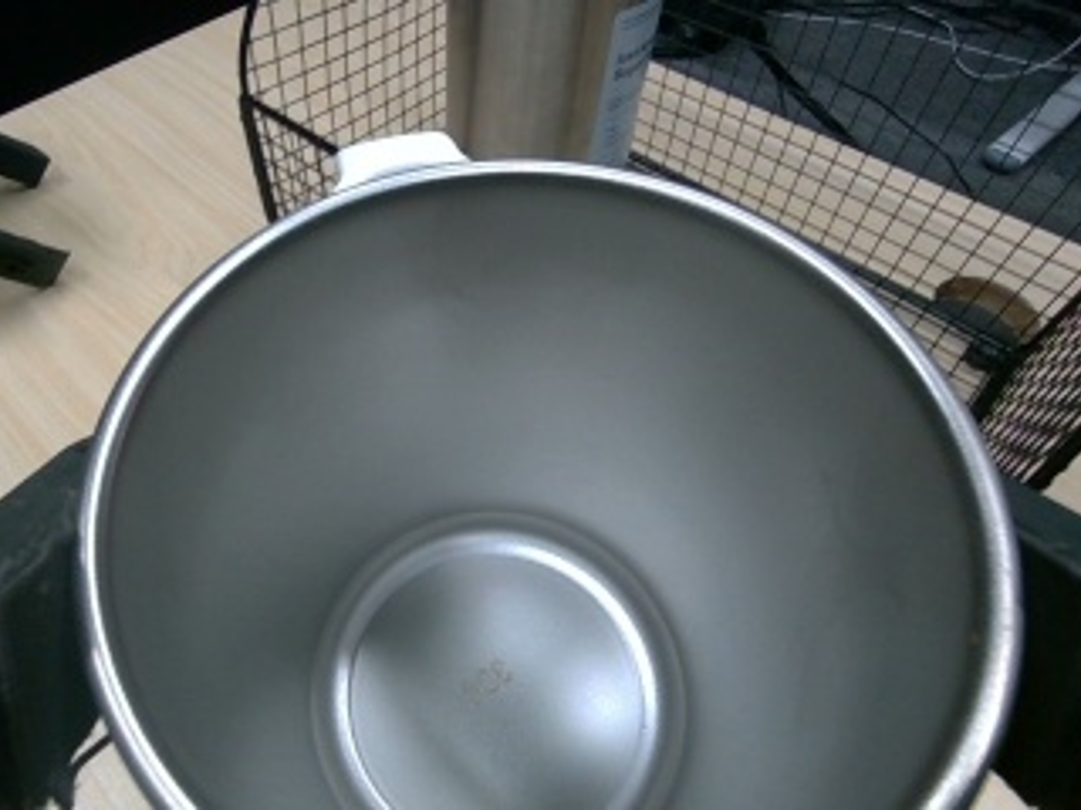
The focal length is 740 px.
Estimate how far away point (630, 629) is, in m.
0.10
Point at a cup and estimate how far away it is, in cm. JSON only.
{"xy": [552, 491], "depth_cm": 10.8}
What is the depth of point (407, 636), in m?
0.11
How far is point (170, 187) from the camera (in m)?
0.45
